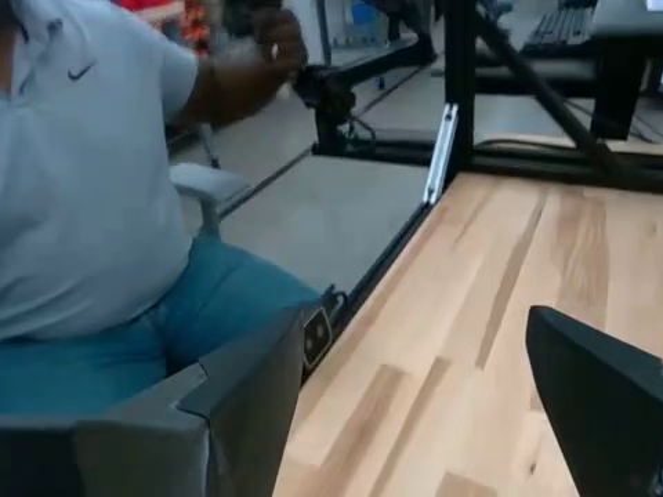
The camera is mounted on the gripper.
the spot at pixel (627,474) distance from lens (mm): 65
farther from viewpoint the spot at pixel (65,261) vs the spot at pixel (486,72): spot at pixel (486,72)
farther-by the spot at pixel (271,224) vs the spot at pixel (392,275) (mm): 1767
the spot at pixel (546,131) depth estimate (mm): 772
